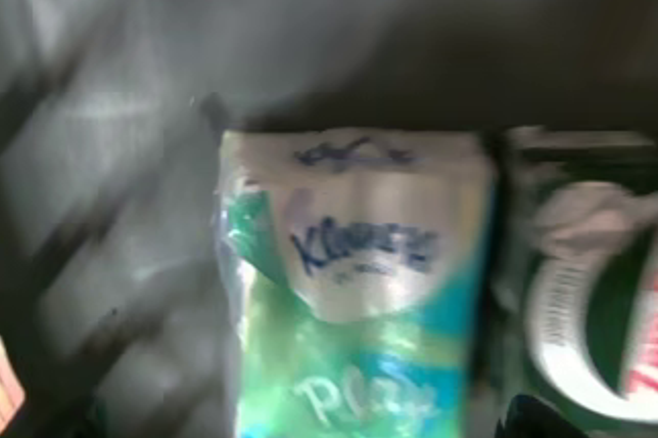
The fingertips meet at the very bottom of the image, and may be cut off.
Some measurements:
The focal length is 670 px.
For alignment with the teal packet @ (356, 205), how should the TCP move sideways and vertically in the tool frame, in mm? Right by 11 mm, up by 18 mm.
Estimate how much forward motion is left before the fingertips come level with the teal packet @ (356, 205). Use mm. 38 mm.
